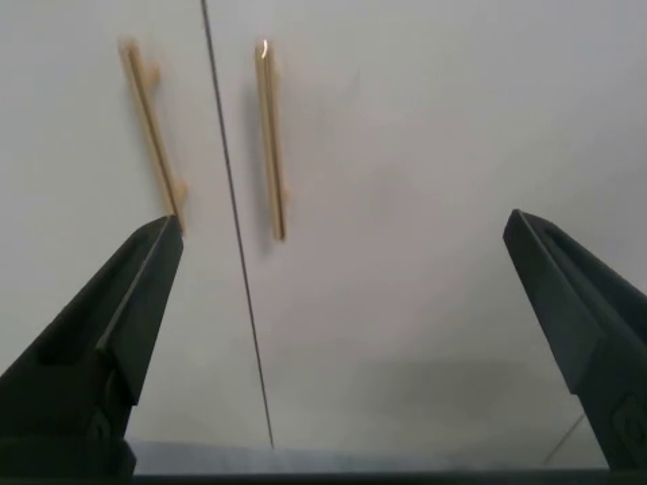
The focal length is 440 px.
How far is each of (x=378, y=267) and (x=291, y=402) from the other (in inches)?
11.34

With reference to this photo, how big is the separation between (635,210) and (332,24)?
0.275 m

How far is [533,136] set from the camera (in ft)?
1.000

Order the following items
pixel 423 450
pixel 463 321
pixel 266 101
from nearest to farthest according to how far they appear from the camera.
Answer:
pixel 266 101, pixel 463 321, pixel 423 450

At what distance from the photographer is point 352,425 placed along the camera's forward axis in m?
0.637

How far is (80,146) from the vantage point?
1.047 ft

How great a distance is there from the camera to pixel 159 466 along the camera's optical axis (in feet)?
2.591

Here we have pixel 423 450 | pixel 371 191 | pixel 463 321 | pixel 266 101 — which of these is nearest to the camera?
pixel 266 101

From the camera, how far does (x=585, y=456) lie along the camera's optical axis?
2.231 feet

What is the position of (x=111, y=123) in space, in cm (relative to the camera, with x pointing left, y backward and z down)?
(14.9, -30.5, -8.4)

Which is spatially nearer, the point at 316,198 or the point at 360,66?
the point at 360,66

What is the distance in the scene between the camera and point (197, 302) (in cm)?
44.6

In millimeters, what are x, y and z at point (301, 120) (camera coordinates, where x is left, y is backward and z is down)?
(15, -301, -83)

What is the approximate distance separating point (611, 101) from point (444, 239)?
0.150 meters

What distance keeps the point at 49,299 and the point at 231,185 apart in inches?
10.34

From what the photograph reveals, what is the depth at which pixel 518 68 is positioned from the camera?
0.893 feet

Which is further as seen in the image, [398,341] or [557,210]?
[398,341]

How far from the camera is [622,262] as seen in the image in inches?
15.17

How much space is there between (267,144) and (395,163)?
97mm

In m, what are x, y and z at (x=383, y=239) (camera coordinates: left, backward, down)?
(-0.051, -0.376, -0.003)

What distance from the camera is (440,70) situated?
0.900 ft

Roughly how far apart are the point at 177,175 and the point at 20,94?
0.373 ft

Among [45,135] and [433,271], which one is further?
[433,271]
